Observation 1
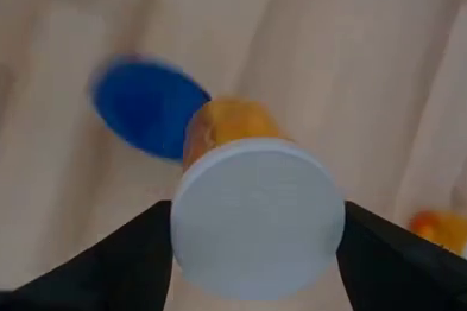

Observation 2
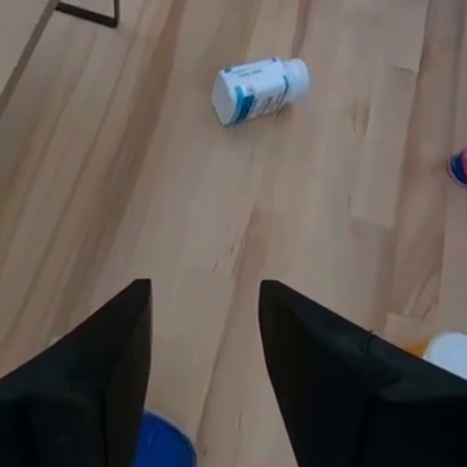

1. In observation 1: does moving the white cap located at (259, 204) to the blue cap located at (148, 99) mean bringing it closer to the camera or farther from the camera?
farther
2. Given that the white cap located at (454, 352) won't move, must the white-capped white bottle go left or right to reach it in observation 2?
right
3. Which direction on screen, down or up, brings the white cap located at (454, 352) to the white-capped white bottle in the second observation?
up
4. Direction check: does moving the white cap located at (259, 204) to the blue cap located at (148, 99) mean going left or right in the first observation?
left
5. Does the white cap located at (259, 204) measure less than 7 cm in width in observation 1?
yes
